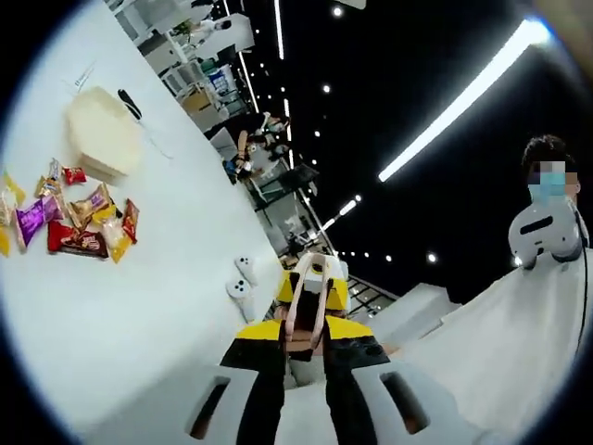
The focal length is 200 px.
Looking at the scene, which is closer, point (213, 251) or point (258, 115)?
point (213, 251)

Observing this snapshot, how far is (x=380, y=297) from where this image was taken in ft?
15.32

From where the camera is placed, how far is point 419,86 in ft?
5.13

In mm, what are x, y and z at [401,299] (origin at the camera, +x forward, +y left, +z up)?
(2601, -1585, -1127)

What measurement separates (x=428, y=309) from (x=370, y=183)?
8.884ft

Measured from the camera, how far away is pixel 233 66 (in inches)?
160.47

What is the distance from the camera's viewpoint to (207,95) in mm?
3188

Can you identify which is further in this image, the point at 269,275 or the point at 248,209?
the point at 248,209

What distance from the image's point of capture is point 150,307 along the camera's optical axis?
0.20 meters

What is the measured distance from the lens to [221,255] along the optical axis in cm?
59.5

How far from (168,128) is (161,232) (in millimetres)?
491

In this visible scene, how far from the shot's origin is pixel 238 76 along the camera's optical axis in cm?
434.2

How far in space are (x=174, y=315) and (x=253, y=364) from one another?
27.6 cm

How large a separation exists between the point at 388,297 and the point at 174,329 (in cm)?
520.5

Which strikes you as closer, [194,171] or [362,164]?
[194,171]

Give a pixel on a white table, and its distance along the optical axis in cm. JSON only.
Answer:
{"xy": [139, 306], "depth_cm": 18.3}

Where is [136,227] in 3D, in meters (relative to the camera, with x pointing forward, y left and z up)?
(0.248, 0.276, -0.001)

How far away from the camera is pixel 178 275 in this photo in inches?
12.45

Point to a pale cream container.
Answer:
(102, 134)
